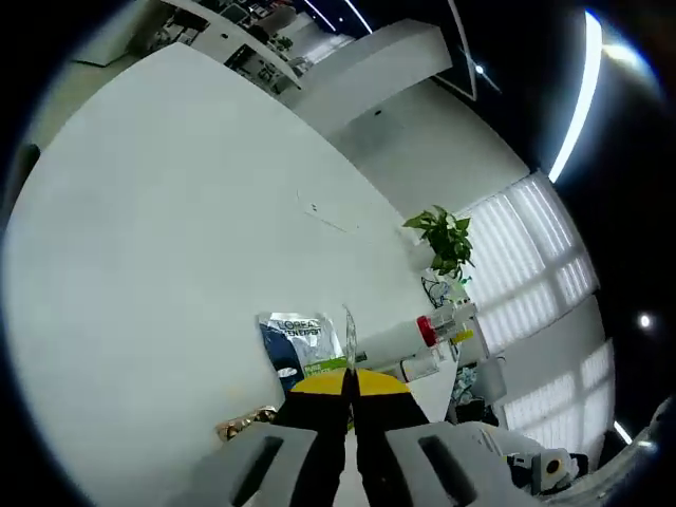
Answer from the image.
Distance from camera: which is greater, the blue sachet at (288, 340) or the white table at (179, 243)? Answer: The blue sachet
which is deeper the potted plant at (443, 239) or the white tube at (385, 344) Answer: The potted plant
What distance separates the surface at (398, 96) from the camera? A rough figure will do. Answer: 285 centimetres
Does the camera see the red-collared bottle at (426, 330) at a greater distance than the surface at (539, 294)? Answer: No
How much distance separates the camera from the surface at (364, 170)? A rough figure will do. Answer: 298 centimetres
